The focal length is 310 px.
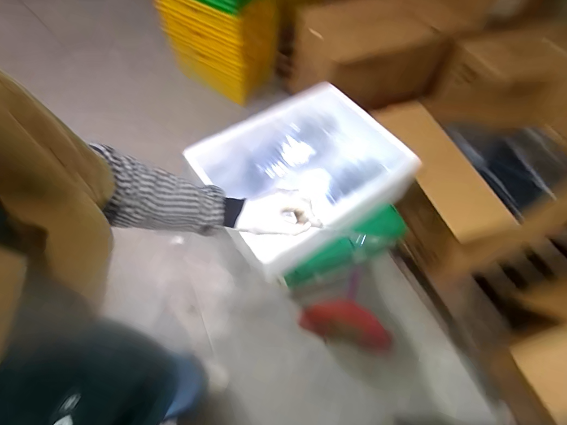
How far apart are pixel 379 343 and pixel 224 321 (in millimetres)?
659

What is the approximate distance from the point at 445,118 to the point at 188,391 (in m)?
1.239

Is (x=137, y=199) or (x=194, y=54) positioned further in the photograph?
(x=194, y=54)

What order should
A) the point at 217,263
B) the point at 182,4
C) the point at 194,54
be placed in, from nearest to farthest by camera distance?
the point at 217,263 < the point at 182,4 < the point at 194,54

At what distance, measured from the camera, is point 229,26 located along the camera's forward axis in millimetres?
1573

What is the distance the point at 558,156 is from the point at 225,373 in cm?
145.9

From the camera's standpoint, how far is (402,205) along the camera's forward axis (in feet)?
3.849

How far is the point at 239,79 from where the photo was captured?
5.976ft

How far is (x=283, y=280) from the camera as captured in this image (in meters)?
1.120

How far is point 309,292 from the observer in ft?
4.392

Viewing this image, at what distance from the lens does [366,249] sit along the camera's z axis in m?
1.027

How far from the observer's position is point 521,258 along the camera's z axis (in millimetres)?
1422

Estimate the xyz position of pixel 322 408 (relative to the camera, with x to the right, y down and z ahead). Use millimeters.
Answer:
(141, 707, 1115)

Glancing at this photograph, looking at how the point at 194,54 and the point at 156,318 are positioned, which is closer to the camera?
the point at 156,318

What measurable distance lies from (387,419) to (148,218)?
1185 millimetres

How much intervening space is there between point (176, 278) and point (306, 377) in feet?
2.302

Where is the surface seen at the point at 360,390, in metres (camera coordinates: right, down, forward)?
(0.291, 0.673, 1.172)

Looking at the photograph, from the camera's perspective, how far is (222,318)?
136.1 centimetres

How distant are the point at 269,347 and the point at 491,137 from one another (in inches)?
46.69

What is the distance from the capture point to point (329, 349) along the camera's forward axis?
124.0 centimetres

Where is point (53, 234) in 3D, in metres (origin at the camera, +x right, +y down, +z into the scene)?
(-0.173, 0.016, 0.232)

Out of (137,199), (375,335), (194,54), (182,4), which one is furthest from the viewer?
(194,54)
